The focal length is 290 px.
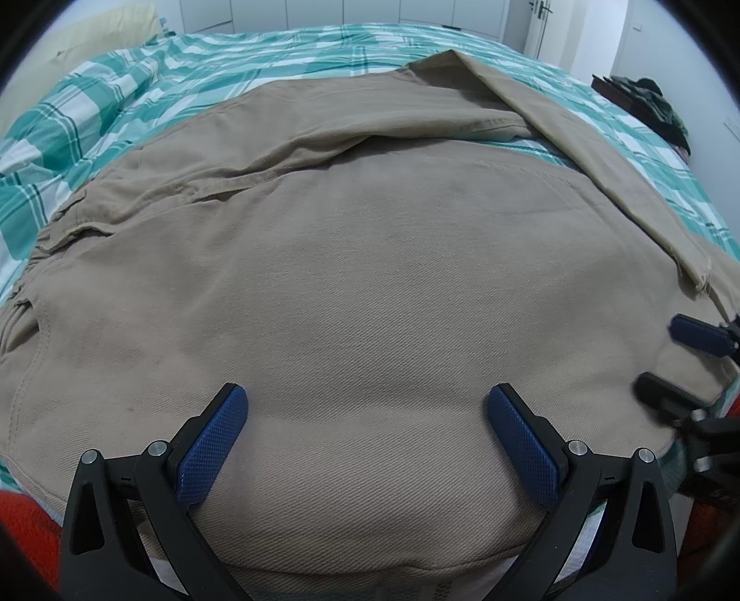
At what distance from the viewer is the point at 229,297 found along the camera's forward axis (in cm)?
12.1

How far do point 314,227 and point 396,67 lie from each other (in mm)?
390

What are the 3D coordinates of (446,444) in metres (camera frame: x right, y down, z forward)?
(0.029, 0.050, 0.092)

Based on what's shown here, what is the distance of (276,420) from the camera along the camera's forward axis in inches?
3.91

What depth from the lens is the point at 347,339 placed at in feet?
0.368

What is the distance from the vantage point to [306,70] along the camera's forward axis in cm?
32.8

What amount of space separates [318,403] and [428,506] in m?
0.055

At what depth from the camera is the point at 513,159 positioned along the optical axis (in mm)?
185

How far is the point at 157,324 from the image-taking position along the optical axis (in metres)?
0.116

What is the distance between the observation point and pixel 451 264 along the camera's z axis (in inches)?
5.05

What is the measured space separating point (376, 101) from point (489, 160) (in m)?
0.151

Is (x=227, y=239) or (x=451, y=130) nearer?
(x=227, y=239)

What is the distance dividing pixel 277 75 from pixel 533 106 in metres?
0.364

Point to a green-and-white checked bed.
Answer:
[115,107]

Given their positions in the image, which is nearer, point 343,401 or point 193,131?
point 343,401

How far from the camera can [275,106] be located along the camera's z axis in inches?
9.50

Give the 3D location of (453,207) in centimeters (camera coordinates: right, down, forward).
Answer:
(4.9, -5.5, 14.9)

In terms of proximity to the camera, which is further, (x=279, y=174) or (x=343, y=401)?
(x=279, y=174)
